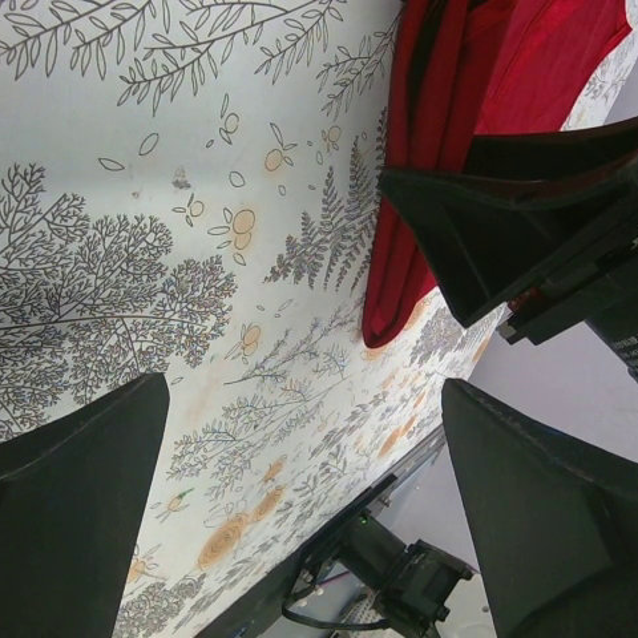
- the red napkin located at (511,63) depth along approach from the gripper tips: 8.5 inches.
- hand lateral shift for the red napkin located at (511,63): 4.5 inches to the right.
